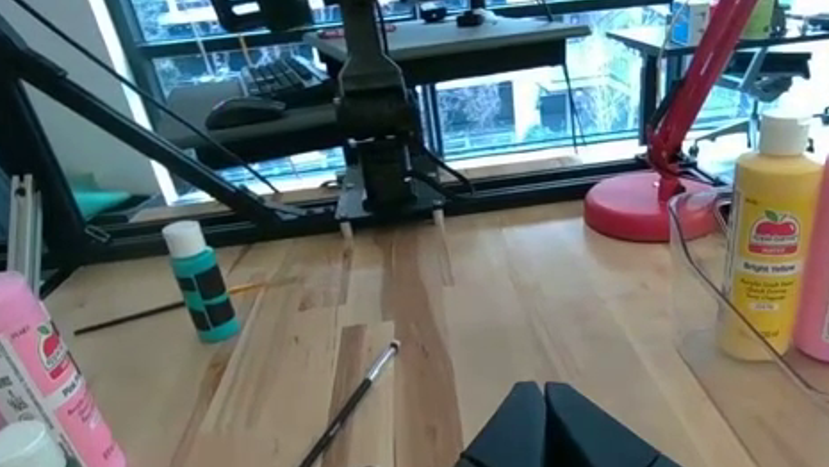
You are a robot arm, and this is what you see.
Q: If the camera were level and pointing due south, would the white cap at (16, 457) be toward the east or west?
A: East
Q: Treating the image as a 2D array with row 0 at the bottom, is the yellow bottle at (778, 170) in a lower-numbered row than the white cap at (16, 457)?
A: No
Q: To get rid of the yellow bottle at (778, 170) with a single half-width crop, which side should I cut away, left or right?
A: Right
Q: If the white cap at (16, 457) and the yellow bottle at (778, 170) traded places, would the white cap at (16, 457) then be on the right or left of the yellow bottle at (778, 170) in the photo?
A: Right
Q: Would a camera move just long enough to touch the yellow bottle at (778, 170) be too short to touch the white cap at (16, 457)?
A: No
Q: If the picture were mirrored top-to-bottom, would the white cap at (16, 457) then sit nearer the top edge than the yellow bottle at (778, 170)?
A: Yes
